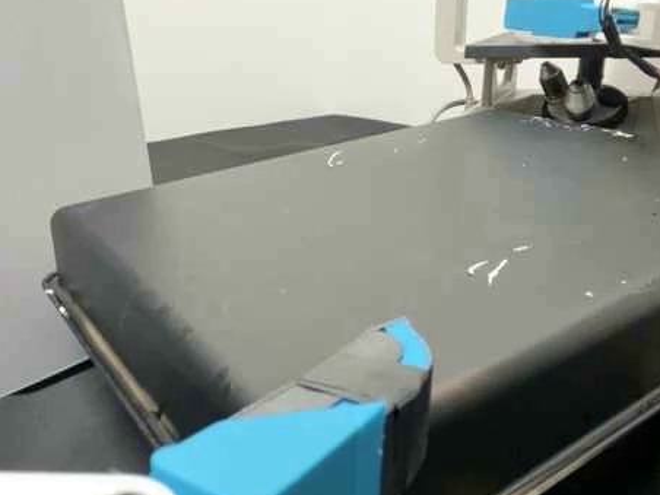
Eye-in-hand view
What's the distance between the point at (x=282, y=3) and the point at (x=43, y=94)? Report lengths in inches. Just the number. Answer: 39.5
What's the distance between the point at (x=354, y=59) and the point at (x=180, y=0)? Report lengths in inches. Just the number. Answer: 13.7
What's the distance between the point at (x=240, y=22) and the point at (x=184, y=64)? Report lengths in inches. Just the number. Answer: 5.3
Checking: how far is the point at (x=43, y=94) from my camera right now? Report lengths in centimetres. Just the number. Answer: 34.3
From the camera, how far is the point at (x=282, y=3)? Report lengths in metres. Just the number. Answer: 1.270
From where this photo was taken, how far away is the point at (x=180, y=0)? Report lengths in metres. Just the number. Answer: 1.163
